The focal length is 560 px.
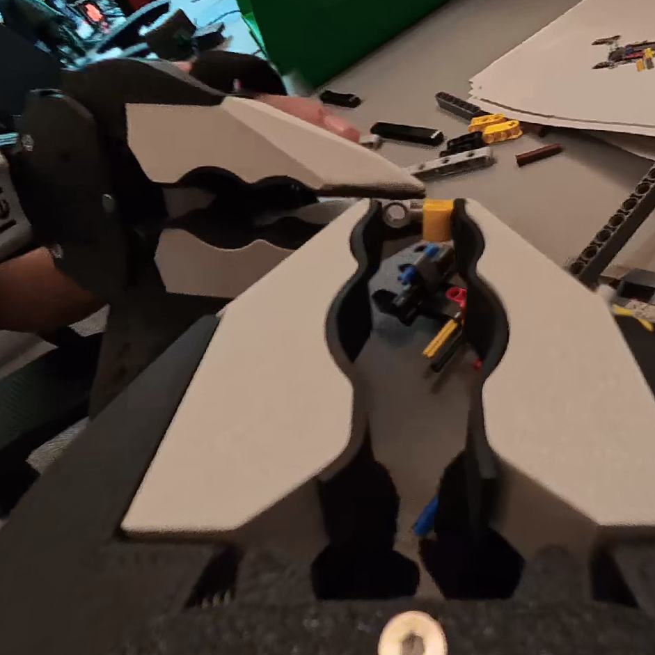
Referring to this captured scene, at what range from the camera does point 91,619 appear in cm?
6.4

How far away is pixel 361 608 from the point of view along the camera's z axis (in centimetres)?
5.6

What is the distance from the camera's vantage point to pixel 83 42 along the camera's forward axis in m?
4.449

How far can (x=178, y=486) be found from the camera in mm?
75

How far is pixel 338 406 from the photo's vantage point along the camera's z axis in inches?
3.18

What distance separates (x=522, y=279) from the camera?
9.8 cm

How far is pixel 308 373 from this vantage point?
0.086 metres
